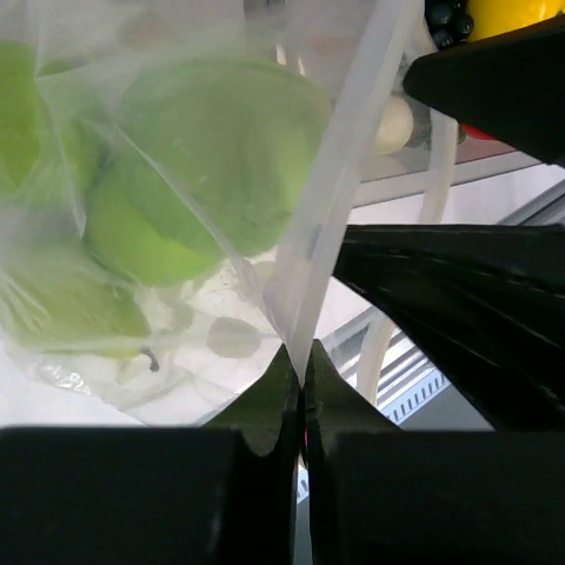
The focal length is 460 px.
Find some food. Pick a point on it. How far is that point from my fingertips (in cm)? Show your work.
Where the fingertips would meet: pixel (305, 346), depth ~ 14.9 cm
Food: pixel (22, 150), depth ~ 25.4 cm
Ahead = object depth - fingertip depth = 25.4 - 14.9 = 10.5 cm
Right of the fingertips ~ -16.0 cm
Down from the fingertips ~ -9.6 cm
Straight-line distance = sqrt(ahead**2 + right**2 + down**2) = sqrt(10.5**2 + (-16.0)**2 + (-9.6)**2) = 21.4 cm
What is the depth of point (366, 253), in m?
0.115
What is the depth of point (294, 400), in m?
0.093
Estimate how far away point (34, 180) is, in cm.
26.3
